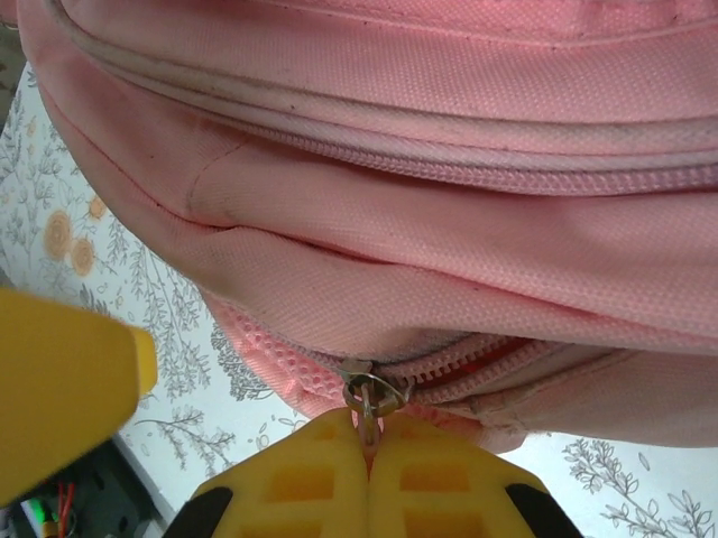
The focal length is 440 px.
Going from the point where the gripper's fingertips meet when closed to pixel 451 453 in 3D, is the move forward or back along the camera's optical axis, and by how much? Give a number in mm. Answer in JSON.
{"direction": "back", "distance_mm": 21}

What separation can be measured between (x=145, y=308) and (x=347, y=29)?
0.252 metres

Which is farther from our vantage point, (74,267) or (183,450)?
(74,267)

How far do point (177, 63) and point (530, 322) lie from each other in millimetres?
85

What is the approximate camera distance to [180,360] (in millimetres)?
261

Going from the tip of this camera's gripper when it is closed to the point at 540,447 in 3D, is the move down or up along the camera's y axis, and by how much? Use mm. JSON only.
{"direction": "down", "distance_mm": 32}

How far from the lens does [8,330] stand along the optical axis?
4.7 cm

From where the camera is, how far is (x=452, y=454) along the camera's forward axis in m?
0.072

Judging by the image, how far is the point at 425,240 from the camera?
7.1cm

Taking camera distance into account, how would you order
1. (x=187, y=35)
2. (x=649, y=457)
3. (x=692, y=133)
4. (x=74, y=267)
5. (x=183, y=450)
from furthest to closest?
(x=74, y=267) > (x=183, y=450) > (x=649, y=457) > (x=187, y=35) > (x=692, y=133)

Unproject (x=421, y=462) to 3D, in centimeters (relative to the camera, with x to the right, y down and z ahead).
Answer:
(1.0, 3.1, 7.1)

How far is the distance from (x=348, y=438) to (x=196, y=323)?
0.202 m

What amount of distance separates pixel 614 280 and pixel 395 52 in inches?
2.05

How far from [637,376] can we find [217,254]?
83 millimetres

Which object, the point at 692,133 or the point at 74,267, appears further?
the point at 74,267

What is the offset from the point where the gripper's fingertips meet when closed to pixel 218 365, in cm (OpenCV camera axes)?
(-8.2, 1.9, 15.3)

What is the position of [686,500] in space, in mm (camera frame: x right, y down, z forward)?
(105, 76, 141)

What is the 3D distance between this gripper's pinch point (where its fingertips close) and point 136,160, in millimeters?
83

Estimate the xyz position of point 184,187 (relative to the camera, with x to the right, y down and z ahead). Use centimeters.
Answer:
(-3.9, -1.8, 9.5)

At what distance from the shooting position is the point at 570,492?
0.157 m

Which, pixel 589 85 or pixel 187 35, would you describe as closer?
pixel 589 85

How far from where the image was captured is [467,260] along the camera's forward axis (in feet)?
0.224

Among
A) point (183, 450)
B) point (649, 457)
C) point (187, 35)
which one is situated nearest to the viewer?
point (187, 35)

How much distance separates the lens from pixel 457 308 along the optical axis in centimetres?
6.9

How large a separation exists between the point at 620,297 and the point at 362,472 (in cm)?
4.6

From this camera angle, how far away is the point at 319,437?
0.079 m

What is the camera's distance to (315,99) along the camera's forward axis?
0.080 meters
